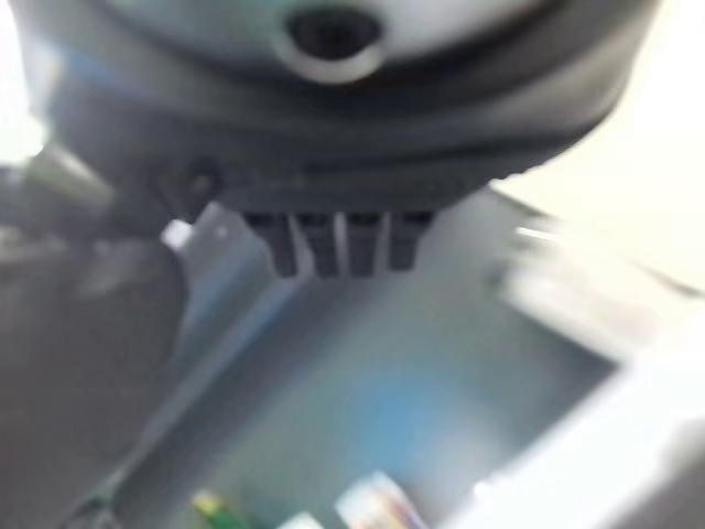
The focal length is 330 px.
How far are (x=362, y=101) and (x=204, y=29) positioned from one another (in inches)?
0.80

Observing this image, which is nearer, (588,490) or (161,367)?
(161,367)

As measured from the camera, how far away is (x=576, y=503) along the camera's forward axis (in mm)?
224

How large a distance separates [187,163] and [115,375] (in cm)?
4.0

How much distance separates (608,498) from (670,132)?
240mm

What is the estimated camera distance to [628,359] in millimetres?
231

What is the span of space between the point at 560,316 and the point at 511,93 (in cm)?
25.8

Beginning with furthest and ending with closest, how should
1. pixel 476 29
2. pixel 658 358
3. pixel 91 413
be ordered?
pixel 658 358
pixel 91 413
pixel 476 29

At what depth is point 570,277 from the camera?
251 mm

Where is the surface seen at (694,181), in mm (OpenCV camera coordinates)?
(231, -64, 219)

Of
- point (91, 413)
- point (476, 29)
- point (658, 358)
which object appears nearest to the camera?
point (476, 29)

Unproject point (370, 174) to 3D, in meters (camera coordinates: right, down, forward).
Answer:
(0.004, -0.018, 0.059)

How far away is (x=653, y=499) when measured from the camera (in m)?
0.170

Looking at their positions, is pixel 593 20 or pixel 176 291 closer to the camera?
pixel 593 20

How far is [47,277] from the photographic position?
0.161 feet

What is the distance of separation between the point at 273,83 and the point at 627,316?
27.8cm

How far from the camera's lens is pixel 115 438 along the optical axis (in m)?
0.068

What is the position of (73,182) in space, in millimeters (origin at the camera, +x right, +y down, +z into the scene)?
(-43, -15, 51)

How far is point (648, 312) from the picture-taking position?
8.75 inches

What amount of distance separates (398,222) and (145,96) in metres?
0.082

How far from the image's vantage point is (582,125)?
0.051 m

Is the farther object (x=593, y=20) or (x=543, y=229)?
(x=543, y=229)

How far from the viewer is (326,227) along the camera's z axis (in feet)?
0.378
